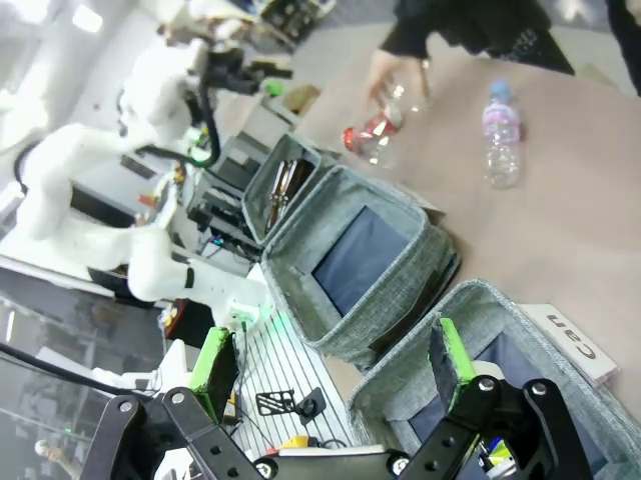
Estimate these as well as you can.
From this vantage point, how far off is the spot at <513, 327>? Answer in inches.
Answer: About 13.8 inches
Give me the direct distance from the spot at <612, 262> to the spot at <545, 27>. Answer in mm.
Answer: About 1048 millimeters
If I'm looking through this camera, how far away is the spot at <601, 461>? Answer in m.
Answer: About 0.219 meters
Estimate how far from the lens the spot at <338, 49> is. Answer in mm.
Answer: About 4032 millimeters
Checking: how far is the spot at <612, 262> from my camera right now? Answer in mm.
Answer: About 297 millimeters
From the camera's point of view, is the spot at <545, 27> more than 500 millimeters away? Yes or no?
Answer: Yes
